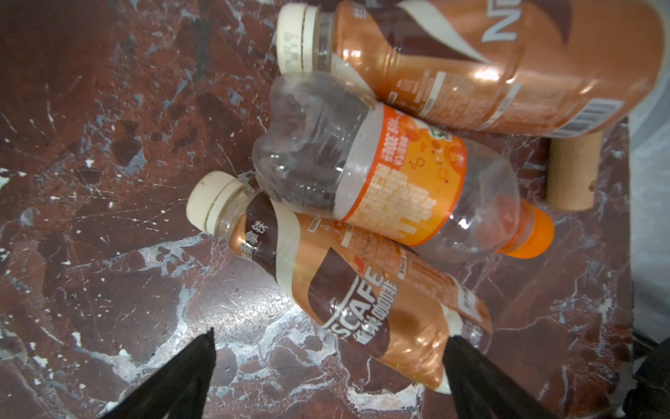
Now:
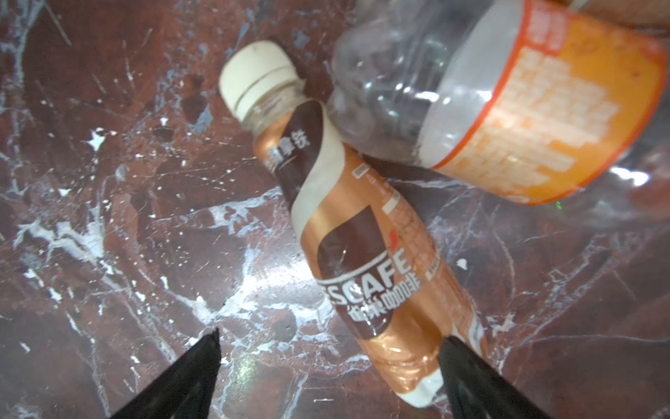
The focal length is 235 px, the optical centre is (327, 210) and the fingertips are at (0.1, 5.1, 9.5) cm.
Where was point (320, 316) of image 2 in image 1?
[261, 350]
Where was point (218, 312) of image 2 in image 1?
[146, 364]
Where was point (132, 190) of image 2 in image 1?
[41, 236]
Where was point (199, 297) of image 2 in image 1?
[122, 350]
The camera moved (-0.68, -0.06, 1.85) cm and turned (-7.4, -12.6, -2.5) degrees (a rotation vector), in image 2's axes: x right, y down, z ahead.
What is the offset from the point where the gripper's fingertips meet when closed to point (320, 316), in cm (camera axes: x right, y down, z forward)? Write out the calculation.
Same point in image 1: (261, 350)
Lens distortion: small, but non-square pixels can throw off triangulation
Depth by eye ~ 16.9 cm
Right of the camera ~ -0.5 cm
Down from the camera ~ 7.0 cm
Offset = (right, down, depth) - fingertips = (-0.5, 7.0, 16.9) - (0.1, 5.1, 9.5) = (-0.6, 1.9, 7.4) cm
Between the fingers? no
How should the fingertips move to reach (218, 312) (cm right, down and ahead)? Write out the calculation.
Same point in image 1: (146, 364)
Lens distortion: small
With the camera's turn undone = (146, 364) rotated by (7.4, 12.6, 2.5) degrees = (221, 303)
Disparity in y = 303 - 312 = -9 px, too small to triangulate
Depth by eye ~ 18.0 cm
Right of the camera ~ -8.3 cm
Down from the camera ~ 7.2 cm
Offset = (right, down, depth) - fingertips = (-8.3, 7.2, 18.0) - (0.1, 5.1, 9.5) = (-8.4, 2.1, 8.5) cm
Between the fingers? no
